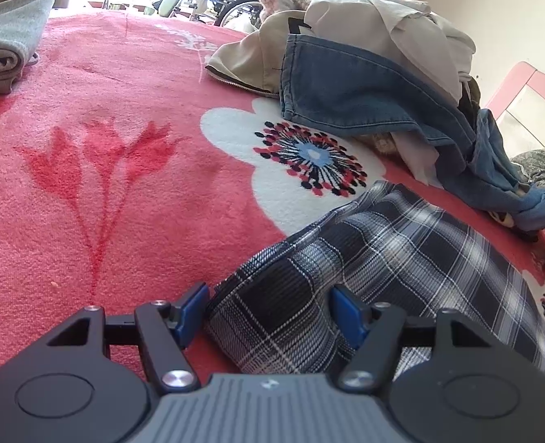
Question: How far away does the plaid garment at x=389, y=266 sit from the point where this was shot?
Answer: 18.0cm.

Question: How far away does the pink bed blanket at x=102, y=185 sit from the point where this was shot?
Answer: 17.4cm.

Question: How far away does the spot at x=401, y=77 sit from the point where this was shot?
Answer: 34.7cm.

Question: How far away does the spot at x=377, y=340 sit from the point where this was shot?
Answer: 7.6cm.

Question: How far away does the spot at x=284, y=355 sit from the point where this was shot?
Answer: 12.5cm.

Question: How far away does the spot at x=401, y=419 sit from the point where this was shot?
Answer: 4.6cm.

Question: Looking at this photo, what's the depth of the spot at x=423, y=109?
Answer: 37.2cm.

